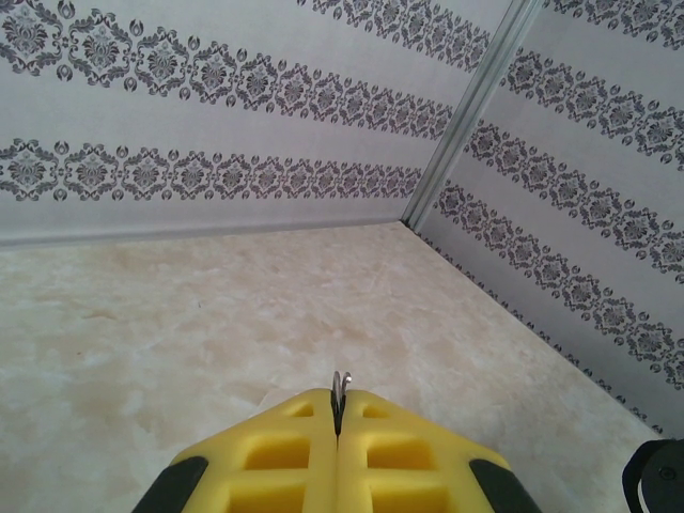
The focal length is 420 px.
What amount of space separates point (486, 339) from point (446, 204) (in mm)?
356

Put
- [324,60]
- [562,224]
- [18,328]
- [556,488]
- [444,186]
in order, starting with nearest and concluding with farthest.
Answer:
[18,328] → [556,488] → [324,60] → [562,224] → [444,186]

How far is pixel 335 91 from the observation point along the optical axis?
0.614 m

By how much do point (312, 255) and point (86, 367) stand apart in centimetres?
34.7

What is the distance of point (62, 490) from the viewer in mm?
276

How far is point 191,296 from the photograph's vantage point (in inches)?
18.47

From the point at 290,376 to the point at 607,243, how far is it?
569 mm

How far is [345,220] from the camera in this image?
811mm

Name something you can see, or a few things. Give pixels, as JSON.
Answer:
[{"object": "keyring", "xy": [340, 387]}]

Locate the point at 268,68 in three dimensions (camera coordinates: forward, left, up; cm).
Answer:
(52.9, 8.3, 24.1)

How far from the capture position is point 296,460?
0.073m

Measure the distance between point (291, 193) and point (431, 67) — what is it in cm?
31.8

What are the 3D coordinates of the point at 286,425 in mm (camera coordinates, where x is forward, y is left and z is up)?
(74, 8, -29)

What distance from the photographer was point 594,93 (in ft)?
2.197

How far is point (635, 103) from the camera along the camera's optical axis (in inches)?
24.89

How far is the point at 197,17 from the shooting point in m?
0.442

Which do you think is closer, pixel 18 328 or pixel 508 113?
pixel 18 328

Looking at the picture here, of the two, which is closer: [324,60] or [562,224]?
[324,60]
